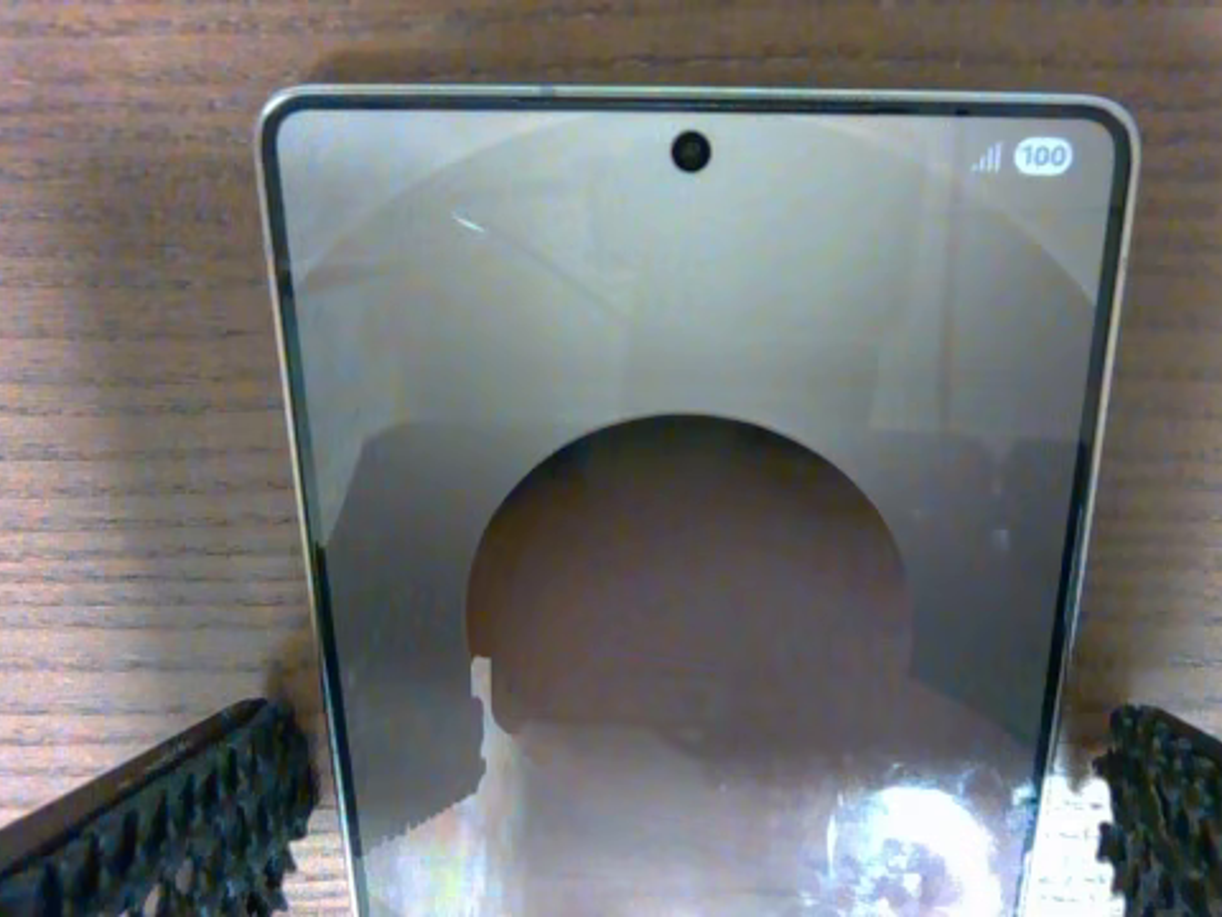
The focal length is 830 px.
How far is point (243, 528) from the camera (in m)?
0.090
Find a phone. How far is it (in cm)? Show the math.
Pixel: (701, 322)
Edge pixels: (299, 501), (1090, 501)
Span in the image = 1090 − 299 = 791 px
True span ≈ 8.2 cm
Distance from the camera = focal length × true span / span in the image = 830 × 8.2 / 791 = 8.6 cm
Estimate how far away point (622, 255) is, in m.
0.078
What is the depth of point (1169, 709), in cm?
9.8
